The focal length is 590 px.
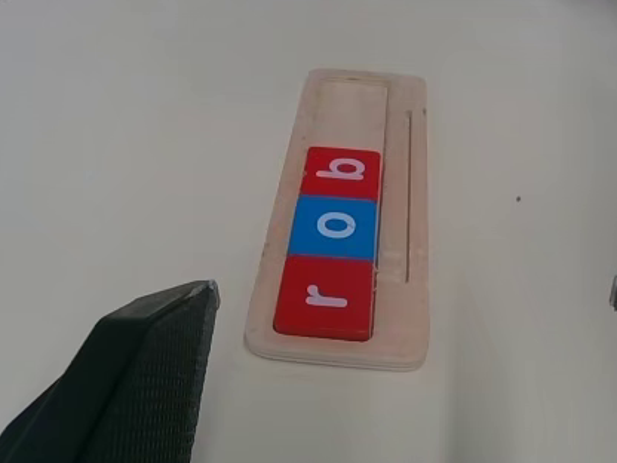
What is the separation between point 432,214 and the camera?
0.259 metres

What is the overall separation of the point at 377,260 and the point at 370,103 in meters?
0.117

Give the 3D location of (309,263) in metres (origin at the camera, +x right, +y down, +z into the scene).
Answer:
(0.002, 0.012, 0.224)

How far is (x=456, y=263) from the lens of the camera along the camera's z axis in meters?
0.238

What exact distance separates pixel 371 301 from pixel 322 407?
0.041 metres

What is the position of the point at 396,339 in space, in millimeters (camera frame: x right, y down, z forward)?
(33, 39, 211)

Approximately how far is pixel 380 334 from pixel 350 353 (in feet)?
0.044

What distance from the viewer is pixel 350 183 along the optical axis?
255 millimetres

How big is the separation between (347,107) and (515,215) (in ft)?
0.358

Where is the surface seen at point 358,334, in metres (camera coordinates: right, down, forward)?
(0.018, 0.036, 0.205)

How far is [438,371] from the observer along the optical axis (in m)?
0.205

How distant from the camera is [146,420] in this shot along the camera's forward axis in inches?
2.92

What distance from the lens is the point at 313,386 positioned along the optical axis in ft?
0.675

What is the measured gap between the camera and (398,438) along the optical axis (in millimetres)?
191

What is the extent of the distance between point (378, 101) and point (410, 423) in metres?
0.184

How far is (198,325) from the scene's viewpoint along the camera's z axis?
97 mm

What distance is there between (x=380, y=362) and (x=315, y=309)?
0.030 meters

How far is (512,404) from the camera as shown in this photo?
195 millimetres
